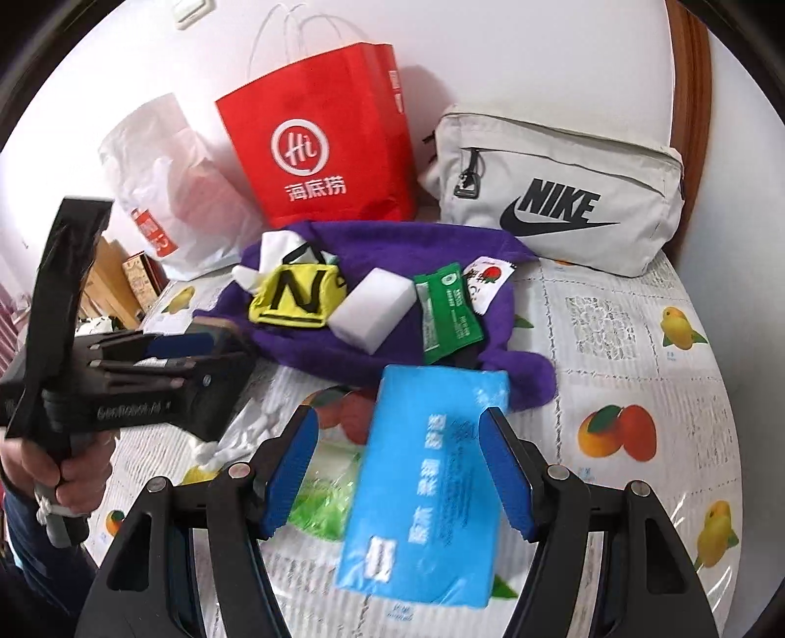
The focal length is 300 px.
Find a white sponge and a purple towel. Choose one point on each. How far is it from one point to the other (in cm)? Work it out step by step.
White sponge: at (366, 317), depth ≈ 27.8 cm
Purple towel: at (410, 249), depth ≈ 37.9 cm
Gap across the image ≈ 10.4 cm
Depth gap = 37.9 - 27.8 = 10.1 cm
Total distance = √(gap across the image² + depth gap²) = √(10.4² + 10.1²) = 14.5 cm
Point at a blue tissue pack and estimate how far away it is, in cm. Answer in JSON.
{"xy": [426, 510], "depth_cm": 14.5}
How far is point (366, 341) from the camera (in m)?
0.268
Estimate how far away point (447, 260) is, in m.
0.354
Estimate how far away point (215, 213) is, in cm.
37.8
